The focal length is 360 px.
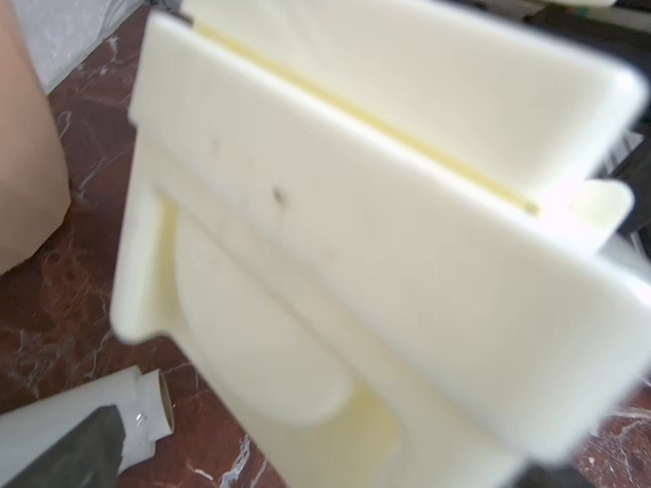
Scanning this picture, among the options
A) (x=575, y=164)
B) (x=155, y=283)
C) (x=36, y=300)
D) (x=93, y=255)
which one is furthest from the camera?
(x=93, y=255)

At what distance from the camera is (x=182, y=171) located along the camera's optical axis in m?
0.065

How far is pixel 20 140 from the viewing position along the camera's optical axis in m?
0.232

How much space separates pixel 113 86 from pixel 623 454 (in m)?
0.626

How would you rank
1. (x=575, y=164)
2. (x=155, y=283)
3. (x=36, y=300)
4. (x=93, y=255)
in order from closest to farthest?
(x=575, y=164), (x=155, y=283), (x=36, y=300), (x=93, y=255)

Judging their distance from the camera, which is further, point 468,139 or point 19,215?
point 19,215

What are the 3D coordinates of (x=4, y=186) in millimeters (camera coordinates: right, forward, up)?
(-227, 232, 38)

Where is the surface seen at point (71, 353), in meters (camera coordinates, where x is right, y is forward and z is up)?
(-0.200, 0.270, -0.080)

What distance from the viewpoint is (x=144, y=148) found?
70 mm

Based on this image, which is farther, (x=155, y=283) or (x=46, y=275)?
(x=46, y=275)

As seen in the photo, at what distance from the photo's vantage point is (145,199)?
0.239 feet

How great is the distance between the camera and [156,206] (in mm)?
73

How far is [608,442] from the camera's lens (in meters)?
0.316

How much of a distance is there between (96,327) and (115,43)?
403 millimetres

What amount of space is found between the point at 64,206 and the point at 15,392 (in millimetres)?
151

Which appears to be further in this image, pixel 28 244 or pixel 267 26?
pixel 28 244

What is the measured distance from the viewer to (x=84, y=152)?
36.8cm

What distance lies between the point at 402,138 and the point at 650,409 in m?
0.419

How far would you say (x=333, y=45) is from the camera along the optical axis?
4.9 cm

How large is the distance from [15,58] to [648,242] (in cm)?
61.4

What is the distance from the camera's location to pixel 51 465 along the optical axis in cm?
7.0

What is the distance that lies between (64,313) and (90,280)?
0.031m

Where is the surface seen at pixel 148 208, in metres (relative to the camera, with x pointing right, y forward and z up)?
(-0.038, 0.073, 0.007)
